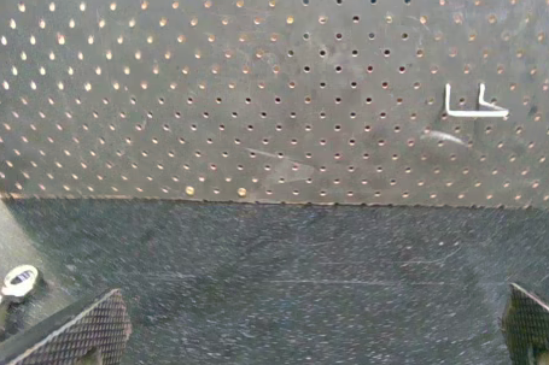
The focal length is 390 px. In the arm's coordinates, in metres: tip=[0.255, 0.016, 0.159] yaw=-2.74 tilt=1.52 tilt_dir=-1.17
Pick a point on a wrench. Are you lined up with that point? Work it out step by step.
Wrench: pixel (19, 281)
Going straight down, the gripper lands: below the picture
Offset right in the picture ≈ -0.233 m
Offset up in the picture ≈ 0.138 m
Picture right, in the arm's axes = (cos(yaw), sin(yaw)) = (cos(-2.74), sin(-2.74)) = (-0.920, -0.391)
Picture up, in the arm's axes = (-sin(yaw), cos(yaw)) = (0.391, -0.920)
Move = offset right × picture right + offset up × picture up = -0.233 × (-0.920, -0.391) + 0.138 × (0.391, -0.920) = (0.268, -0.036) m
Goal = tip + move = (0.255, 0.016) + (0.268, -0.036) = (0.523, -0.020) m
Length of the move = √(0.268² + (-0.036)²) = 0.270 m
Lined up (within 0.02 m)? 0.270 ≥ 0.02, so no
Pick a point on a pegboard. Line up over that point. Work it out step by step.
Pegboard: pixel (188, 74)
Going straight down, the gripper lands: below the picture
Offset right in the picture ≈ -0.116 m
Offset up in the picture ≈ 0.256 m
Picture right, in the arm's axes = (cos(yaw), sin(yaw)) = (cos(-2.74), sin(-2.74)) = (-0.920, -0.391)
Picture up, in the arm's axes = (-sin(yaw), cos(yaw)) = (0.391, -0.920)
Move = offset right × picture right + offset up × picture up = -0.116 × (-0.920, -0.391) + 0.256 × (0.391, -0.920) = (0.207, -0.190) m
Goal = tip + move = (0.255, 0.016) + (0.207, -0.190) = (0.462, -0.174) m
Length of the move = √(0.207² + (-0.190)²) = 0.281 m
Lined up to begin with (within 0.02 m)? 0.281 ≥ 0.02, so no
